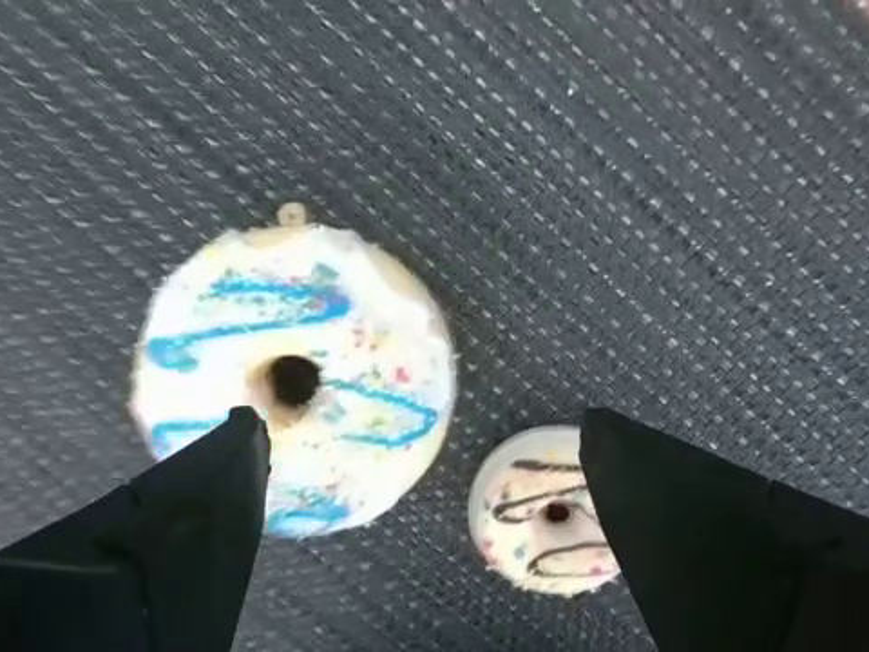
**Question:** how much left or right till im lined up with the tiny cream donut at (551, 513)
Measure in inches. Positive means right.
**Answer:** 1.4

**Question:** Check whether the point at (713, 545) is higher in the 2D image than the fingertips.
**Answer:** no

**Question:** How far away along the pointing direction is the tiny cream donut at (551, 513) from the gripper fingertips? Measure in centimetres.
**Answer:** 3.2

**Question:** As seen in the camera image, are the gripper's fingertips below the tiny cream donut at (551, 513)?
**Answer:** no

